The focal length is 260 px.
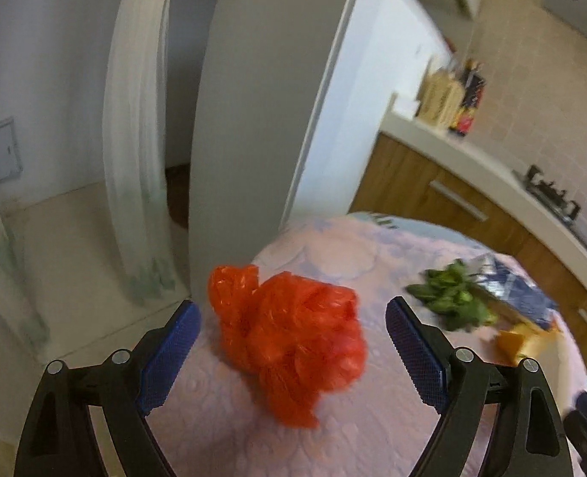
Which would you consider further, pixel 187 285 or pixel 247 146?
pixel 187 285

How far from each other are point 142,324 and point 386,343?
2.946ft

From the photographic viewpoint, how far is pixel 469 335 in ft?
0.692

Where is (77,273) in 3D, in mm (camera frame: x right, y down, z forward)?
(-939, 157, 845)

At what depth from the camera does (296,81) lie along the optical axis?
32.8 centimetres

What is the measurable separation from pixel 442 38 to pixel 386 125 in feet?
1.174

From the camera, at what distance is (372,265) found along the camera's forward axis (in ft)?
0.842

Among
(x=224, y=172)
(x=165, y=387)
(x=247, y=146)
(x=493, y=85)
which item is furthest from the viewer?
(x=493, y=85)

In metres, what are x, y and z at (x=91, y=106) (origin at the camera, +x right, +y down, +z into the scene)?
(-1.130, -0.725, 0.991)

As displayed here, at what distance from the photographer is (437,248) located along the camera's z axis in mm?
310

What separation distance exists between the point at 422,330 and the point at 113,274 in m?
1.153

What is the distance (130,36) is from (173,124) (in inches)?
46.53

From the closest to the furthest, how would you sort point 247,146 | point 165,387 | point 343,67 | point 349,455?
point 165,387 < point 349,455 < point 343,67 < point 247,146

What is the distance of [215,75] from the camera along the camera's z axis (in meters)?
0.443

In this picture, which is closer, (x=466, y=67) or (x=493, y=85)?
(x=466, y=67)

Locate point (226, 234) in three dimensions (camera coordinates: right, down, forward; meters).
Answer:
(-0.158, -0.009, 0.606)

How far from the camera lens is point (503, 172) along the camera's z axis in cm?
45.6

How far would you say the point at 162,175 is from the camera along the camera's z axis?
579 millimetres

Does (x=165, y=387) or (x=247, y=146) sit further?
(x=247, y=146)

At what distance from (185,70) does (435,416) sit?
5.433ft

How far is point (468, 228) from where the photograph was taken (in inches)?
18.02

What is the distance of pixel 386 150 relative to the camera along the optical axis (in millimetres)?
529

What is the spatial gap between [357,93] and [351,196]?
0.933 feet
